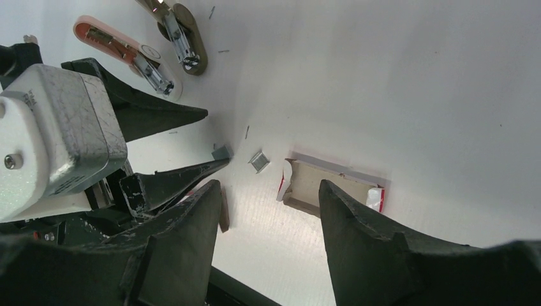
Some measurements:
### Which has the lower depth value, the spot at 51,67 or the spot at 439,28?
spot at 51,67

### How far from the camera would you say the spot at 318,107 is in centimetres?
21.8

### The spot at 455,36 — depth in centimetres?
17.2

### Give me the range from the camera to the spot at 518,143. Report lengths in centimetres.
16.1

### Work out whether the spot at 150,198 or the spot at 70,57 is the more distant one.
spot at 70,57

